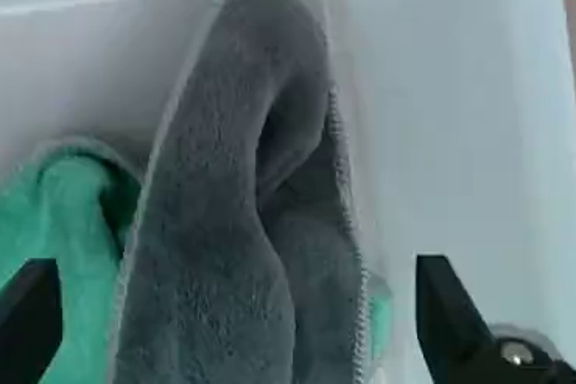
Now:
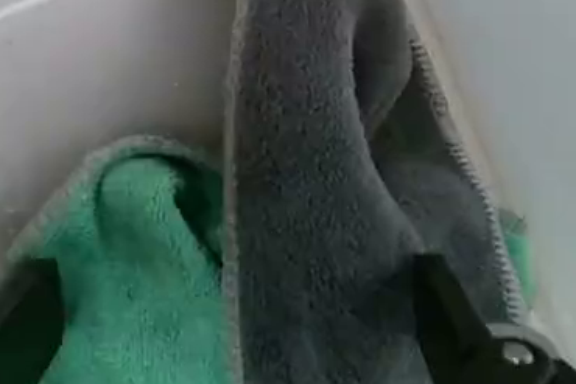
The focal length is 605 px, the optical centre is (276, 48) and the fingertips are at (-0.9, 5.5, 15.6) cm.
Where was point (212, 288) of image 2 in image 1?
[110, 274]
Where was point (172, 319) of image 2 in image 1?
[72, 291]
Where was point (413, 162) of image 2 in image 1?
[306, 217]
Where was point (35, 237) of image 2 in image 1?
out of view
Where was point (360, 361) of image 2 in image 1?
[206, 360]
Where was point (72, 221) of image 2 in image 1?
[13, 193]
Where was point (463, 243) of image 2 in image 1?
[332, 295]
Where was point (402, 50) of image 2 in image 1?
[316, 123]
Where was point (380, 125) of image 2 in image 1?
[283, 176]
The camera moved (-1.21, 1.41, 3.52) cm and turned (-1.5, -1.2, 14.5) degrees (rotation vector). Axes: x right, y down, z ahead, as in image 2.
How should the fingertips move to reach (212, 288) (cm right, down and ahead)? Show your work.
In image 1: (110, 274)
Lens distortion: small
Corrected for the turn = (110, 274) rotated by (1.5, 1.2, -14.5) degrees = (184, 287)
Disparity in x = 184 − 212 = -28 px
Pixels from centre = 184 − 276 = -92 px
Depth = (focal length × move right − pixels from centre × move ahead) / disparity = (605 × (-1.21) − (-92) × 3.52) / (-28) = (-732.05 − (-323.84)) / (-28) = -408.21 / (-28) = 14.6 cm
Right of the camera = (x − centre x) × depth / focal length = (212 − 276) × 14.6 / 605 = -1.5 cm
Down from the camera = (y − centre y) × depth / focal length = (288 − 48) × 14.6 / 605 = 5.8 cm
From the fingertips = (right, down, depth) − fingertips = (-1.5, 5.8, 14.6) − (-0.9, 5.5, 15.6) = (-0.6, 0.3, -1.0) cm
Is that point where the fingertips would close? yes
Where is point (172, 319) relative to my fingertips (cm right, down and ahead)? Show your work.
In image 1: (72, 291)
Lens distortion: small
Corrected for the turn = (72, 291) rotated by (1.5, 1.2, -14.5) degrees = (152, 312)
Disparity in x = 152 − 172 = -20 px
Pixels from centre = 152 − 276 = -124 px
Depth = (focal length × move right − pixels from centre × move ahead) / disparity = (605 × (-1.21) − (-124) × 3.52) / (-20) = (-732.05 − (-436.48)) / (-20) = -295.57 / (-20) = 14.8 cm
Right of the camera = (x − centre x) × depth / focal length = (172 − 276) × 14.8 / 605 = -2.5 cm
Down from the camera = (y − centre y) × depth / focal length = (319 − 48) × 14.8 / 605 = 6.6 cm
From the fingertips = (right, down, depth) − fingertips = (-2.5, 6.6, 14.8) − (-0.9, 5.5, 15.6) = (-1.6, 1.1, -0.8) cm
Is that point where the fingertips would close? maybe
